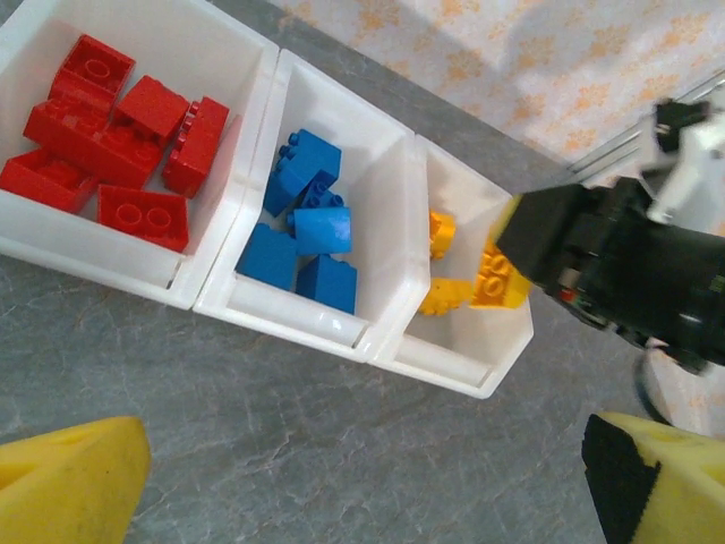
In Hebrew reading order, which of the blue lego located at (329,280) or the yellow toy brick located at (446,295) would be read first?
the yellow toy brick
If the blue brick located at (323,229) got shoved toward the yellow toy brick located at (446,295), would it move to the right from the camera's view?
yes
